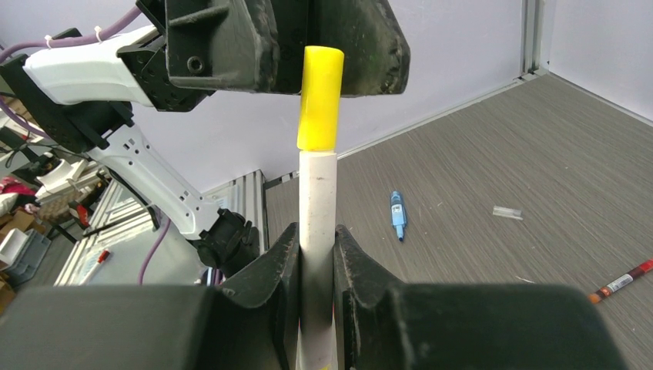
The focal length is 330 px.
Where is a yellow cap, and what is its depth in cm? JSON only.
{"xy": [323, 58], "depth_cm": 9.6}
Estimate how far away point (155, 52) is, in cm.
24.8
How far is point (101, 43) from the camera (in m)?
0.31
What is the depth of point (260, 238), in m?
0.70
